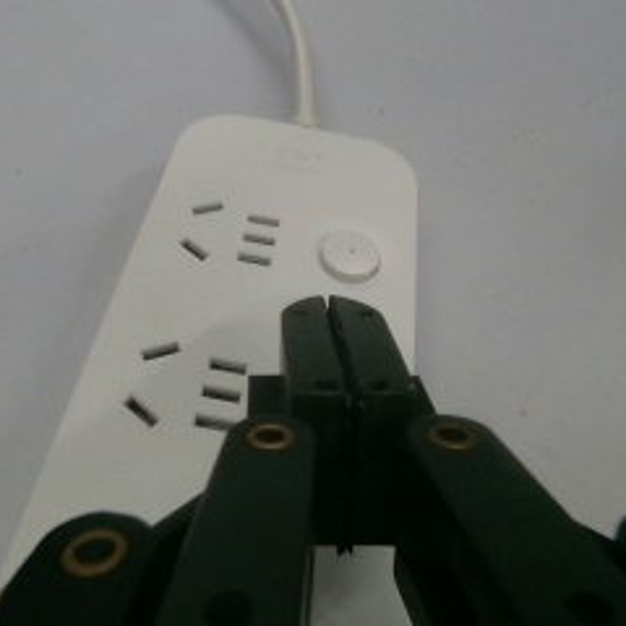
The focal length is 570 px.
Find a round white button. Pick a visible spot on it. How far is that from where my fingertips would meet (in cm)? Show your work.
Where the fingertips would meet: pixel (317, 350), depth: about 11.4 cm
Round white button: pixel (348, 249), depth: about 13.2 cm
Forward = object depth - fingertip depth = 13.2 - 11.4 = 1.8 cm
Right of the fingertips: about 0.9 cm
Down from the fingertips: about -2.2 cm
Distance = sqrt(forward^2 + right^2 + down^2) = sqrt(1.8^2 + 0.9^2 + (-2.2)^2) = 3.0 cm
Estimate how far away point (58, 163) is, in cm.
18.5
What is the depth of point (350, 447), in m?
0.08
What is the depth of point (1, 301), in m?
0.15
